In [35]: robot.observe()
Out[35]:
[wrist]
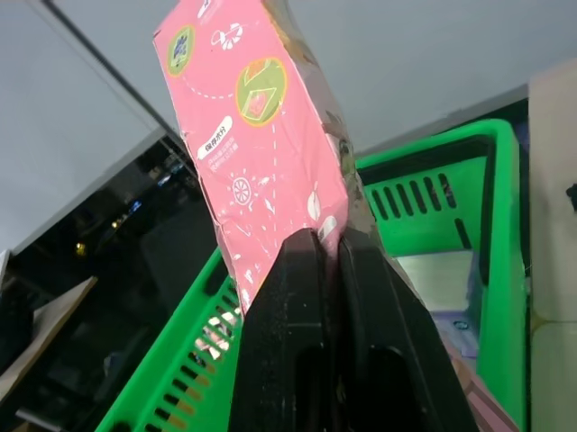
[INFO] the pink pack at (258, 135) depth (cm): 12.7
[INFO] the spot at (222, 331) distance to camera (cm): 38.5
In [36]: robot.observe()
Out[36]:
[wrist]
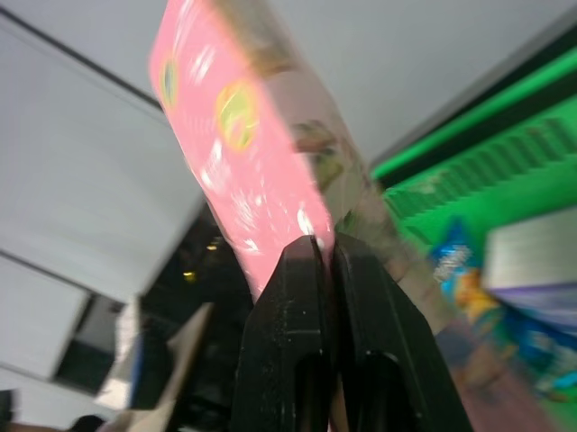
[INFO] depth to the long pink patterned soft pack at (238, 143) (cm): 12.0
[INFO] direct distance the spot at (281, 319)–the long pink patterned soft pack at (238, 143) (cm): 7.2
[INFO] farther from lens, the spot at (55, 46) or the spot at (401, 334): spot at (55, 46)
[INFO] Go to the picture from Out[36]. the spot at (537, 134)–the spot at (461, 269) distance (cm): 12.5
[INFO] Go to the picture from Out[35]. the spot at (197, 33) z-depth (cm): 15.4
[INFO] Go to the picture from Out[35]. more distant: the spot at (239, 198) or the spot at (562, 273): spot at (562, 273)
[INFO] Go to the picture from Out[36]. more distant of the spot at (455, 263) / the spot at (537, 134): spot at (455, 263)
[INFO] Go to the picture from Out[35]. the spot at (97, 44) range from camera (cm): 83.7
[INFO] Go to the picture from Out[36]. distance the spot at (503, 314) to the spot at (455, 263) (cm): 5.6
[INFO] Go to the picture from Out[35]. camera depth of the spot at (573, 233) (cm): 30.9
